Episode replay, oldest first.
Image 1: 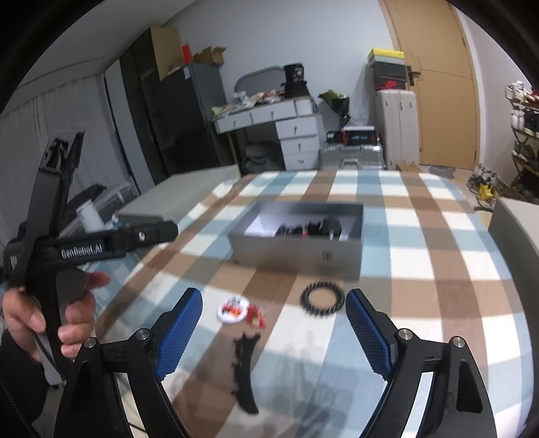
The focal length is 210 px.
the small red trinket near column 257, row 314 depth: 8.6 in.
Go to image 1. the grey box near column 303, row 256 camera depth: 10.1 in.
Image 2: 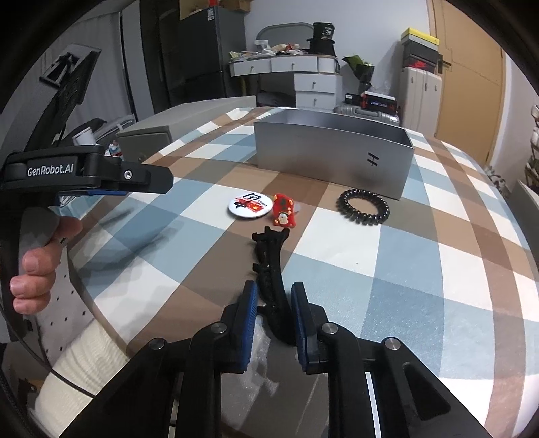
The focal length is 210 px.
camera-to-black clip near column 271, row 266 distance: 5.6 in.
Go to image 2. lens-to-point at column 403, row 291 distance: 5.0 in.
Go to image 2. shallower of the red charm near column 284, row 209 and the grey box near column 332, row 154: The red charm.
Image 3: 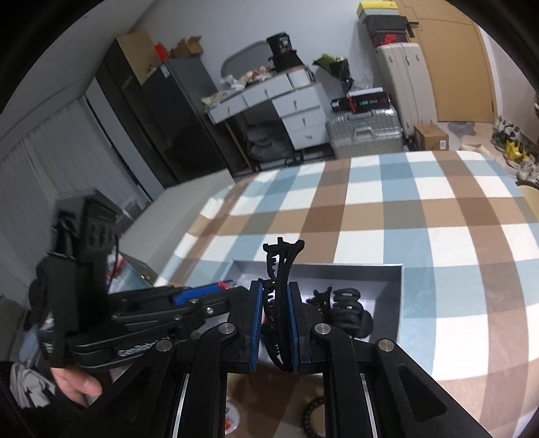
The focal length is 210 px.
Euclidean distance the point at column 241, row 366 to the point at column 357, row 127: 52.3 in.
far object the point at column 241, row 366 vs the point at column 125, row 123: The point at column 125, row 123.
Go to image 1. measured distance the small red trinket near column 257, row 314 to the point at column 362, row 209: 8.1 in.
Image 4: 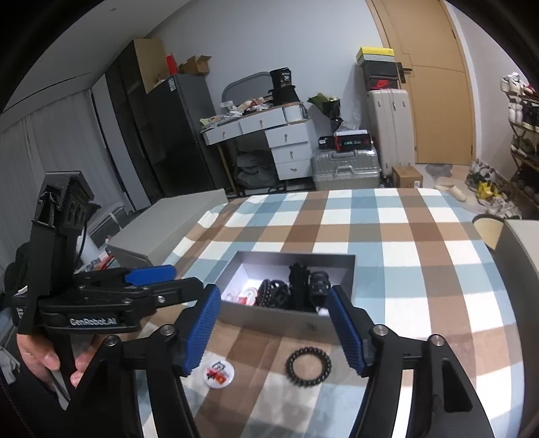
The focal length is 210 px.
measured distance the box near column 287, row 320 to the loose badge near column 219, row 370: 4.4 in.
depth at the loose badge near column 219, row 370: 8.5 in.
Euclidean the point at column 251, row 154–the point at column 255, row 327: 77.8 in.
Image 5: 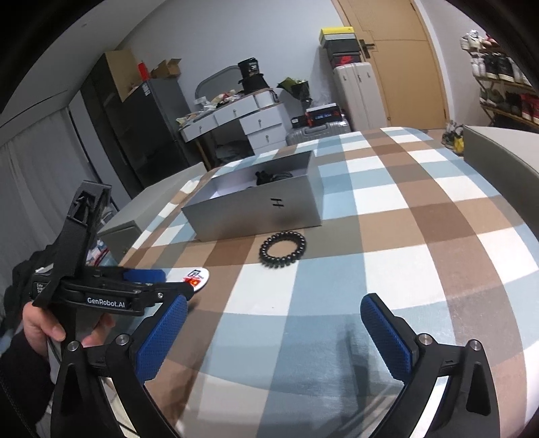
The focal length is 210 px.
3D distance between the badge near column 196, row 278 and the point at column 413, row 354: 8.9 in.
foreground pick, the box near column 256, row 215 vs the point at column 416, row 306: The point at column 416, row 306.
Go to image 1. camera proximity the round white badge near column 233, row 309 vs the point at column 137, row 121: The round white badge near column 233, row 309.
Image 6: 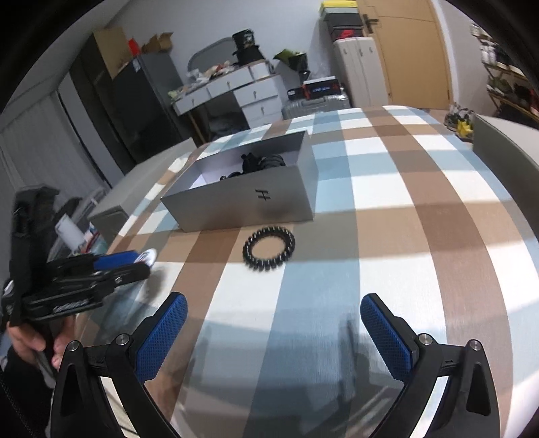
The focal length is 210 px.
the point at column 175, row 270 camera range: 9.0 in.
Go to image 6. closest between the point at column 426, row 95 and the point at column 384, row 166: The point at column 384, row 166.
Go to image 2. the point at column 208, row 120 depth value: 18.5 in.
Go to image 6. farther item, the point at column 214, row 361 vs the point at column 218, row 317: The point at column 218, row 317.
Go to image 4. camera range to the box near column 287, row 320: 8.5 in.
